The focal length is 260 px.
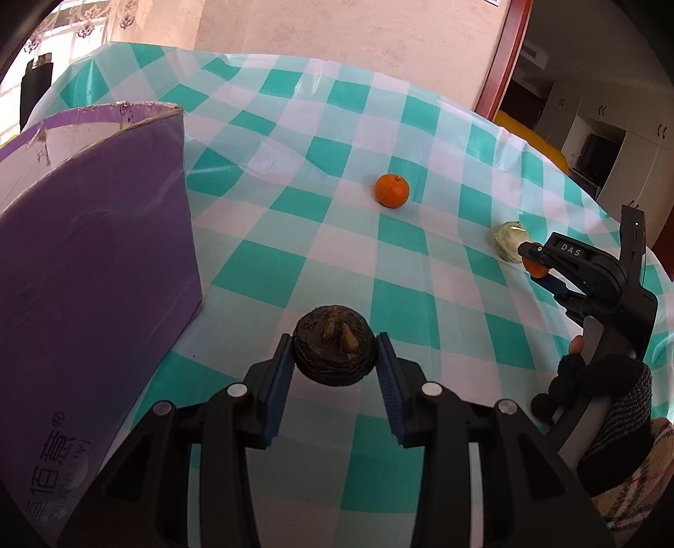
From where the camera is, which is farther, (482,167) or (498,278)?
(482,167)

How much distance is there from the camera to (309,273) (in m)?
0.199

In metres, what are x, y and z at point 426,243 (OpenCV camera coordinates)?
(0.101, -0.038, 0.276)

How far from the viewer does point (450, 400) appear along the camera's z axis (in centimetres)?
6.8

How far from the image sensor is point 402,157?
0.330 metres

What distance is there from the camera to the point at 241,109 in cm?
29.6

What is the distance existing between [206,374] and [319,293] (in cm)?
9.7

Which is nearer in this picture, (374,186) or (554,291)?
(554,291)

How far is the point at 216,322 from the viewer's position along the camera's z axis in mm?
149

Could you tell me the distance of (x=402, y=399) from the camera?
0.233ft

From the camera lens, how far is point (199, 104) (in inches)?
10.14

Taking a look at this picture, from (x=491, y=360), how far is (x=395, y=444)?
0.368 feet

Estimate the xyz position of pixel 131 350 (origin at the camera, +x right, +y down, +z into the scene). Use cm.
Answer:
(-9.2, 3.3, 8.7)

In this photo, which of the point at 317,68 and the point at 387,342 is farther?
the point at 317,68

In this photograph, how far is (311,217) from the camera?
0.844ft

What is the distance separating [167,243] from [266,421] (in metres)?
0.085

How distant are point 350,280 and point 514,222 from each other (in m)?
0.268

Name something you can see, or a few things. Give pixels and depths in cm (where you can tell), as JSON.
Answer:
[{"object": "purple box", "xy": [97, 261]}, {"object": "loose orange", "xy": [392, 191], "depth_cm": 29.7}, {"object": "checked counter", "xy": [421, 261], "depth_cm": 24.7}]
